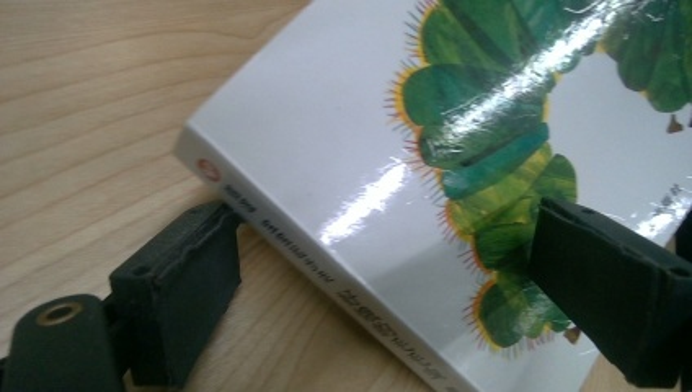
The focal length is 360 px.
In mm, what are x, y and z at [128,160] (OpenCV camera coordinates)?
(-66, -11, 106)

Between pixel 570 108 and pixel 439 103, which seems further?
pixel 570 108

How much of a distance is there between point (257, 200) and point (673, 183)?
154mm

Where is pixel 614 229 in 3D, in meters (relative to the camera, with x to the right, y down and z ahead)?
(0.055, 0.007, 0.072)

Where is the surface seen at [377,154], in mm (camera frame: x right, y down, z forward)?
(8, -11, 92)

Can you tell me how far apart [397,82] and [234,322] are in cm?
8.0

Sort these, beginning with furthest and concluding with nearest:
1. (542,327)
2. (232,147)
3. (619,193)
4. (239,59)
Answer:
(239,59) > (619,193) > (542,327) > (232,147)

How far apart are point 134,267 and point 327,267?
4.1cm

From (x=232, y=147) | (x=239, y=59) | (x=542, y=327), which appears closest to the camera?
(x=232, y=147)

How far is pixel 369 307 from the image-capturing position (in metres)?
0.09

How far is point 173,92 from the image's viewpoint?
0.414 feet

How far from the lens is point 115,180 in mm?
102

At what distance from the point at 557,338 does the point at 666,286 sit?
0.169 ft

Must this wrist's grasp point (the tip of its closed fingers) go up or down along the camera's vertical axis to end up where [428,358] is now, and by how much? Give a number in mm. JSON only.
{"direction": "down", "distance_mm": 34}

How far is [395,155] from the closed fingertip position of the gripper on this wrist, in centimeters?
2.7

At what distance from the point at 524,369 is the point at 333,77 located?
0.304ft

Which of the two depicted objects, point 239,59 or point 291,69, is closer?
point 291,69

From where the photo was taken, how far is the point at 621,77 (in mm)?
137

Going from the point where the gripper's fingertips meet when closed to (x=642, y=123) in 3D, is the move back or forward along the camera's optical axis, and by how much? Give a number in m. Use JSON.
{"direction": "forward", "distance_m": 0.023}

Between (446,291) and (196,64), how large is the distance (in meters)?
0.12

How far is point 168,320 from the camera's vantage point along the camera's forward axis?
0.06 m

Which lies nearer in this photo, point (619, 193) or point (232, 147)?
point (232, 147)

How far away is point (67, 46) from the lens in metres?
0.12

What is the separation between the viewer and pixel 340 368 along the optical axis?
105 millimetres

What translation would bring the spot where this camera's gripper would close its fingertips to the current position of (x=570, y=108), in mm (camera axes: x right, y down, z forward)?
(68, -38, 9)

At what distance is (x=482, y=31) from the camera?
0.366ft

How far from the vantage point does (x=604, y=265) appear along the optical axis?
0.07m
